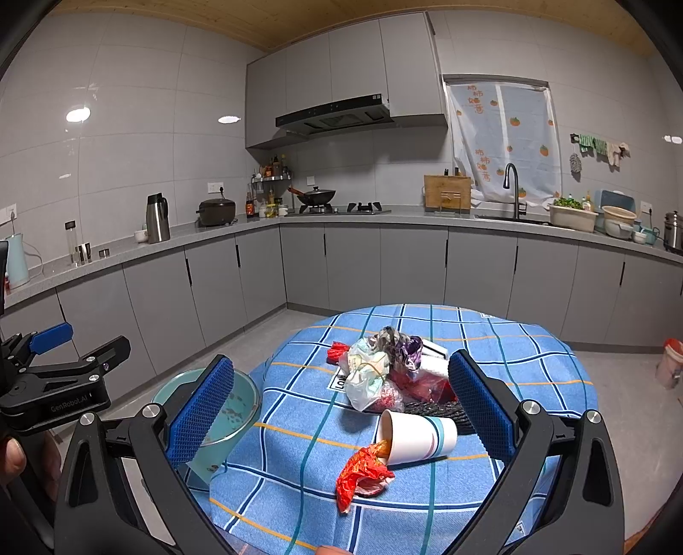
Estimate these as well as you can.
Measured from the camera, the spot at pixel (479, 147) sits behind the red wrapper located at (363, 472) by 1.447 m.
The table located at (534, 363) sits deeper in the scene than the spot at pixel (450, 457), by 0.138 m.
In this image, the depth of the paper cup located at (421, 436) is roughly 0.249 m.
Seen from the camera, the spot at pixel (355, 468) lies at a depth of 0.227 m.
